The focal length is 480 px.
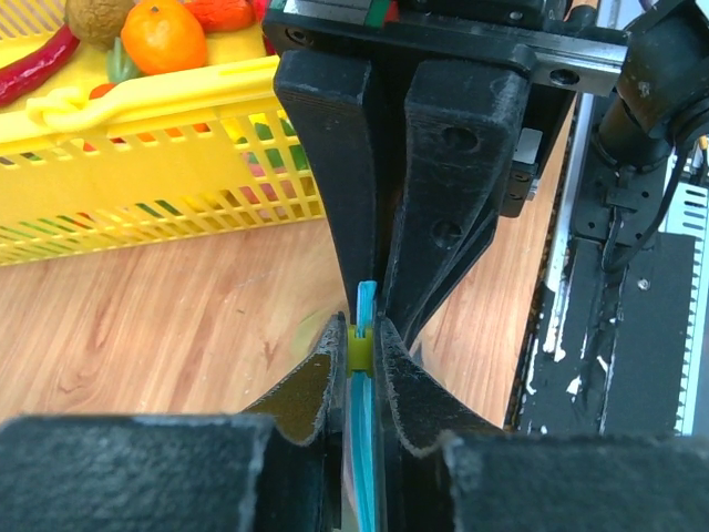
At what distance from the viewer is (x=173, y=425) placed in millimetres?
34

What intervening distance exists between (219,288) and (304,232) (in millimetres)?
92

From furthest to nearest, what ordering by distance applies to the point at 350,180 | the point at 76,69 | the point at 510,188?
the point at 76,69, the point at 510,188, the point at 350,180

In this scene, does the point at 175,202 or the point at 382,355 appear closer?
the point at 382,355

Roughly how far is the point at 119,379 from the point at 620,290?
43.9 centimetres

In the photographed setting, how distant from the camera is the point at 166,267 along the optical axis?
44.7 centimetres

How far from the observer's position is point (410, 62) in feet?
0.33

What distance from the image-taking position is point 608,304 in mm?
395

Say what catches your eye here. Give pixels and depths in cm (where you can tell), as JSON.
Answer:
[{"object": "teal zipper", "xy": [365, 444]}, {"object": "small yellow slider", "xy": [361, 353], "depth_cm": 11.3}]

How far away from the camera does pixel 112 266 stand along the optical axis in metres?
0.45

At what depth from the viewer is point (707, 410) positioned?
0.36m

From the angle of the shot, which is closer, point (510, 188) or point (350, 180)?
point (350, 180)

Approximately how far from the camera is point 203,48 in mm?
471

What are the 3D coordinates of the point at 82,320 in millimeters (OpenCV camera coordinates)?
(-248, 50, 441)

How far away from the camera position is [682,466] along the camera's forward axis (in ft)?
0.10

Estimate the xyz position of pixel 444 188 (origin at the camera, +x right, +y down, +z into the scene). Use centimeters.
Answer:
(2.1, -1.8, 11.3)

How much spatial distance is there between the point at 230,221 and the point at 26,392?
0.788ft

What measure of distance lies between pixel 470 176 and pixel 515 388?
12.94 inches
